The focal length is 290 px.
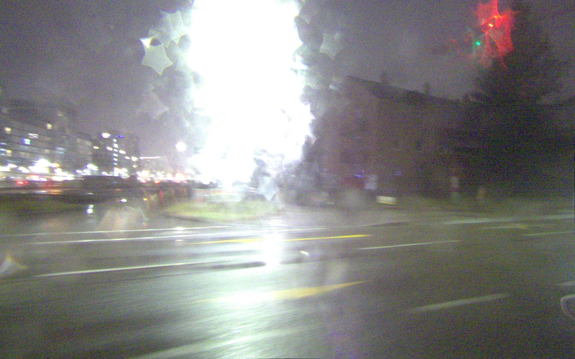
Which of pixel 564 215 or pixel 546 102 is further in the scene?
pixel 546 102

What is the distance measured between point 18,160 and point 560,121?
3430 inches

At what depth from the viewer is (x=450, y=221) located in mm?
11931

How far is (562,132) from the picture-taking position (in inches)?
1086

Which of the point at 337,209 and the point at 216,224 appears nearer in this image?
the point at 216,224

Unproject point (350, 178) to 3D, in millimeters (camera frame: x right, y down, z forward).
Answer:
(6576, -308, 31829)

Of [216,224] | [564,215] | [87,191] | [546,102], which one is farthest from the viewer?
[546,102]

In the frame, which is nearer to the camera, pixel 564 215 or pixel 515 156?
pixel 564 215

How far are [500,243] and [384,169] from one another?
22447mm

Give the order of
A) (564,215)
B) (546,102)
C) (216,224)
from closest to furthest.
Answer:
(216,224) → (564,215) → (546,102)

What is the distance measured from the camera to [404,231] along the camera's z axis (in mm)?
9161

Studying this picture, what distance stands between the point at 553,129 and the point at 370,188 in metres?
17.2

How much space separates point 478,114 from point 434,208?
62.9 ft

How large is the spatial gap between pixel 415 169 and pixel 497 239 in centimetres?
2544

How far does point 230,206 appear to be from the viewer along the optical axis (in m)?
13.6

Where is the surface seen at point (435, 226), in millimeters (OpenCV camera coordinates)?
(4827, 1438, 9734)

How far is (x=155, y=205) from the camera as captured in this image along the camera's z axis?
2074 centimetres

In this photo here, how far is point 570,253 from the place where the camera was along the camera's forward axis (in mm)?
6646

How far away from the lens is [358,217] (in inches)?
470

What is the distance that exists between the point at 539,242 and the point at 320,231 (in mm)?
5828

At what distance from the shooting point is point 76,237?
8.02 metres

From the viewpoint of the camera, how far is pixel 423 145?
105 ft

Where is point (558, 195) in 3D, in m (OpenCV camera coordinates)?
(21.02, 1.07, 23.08)
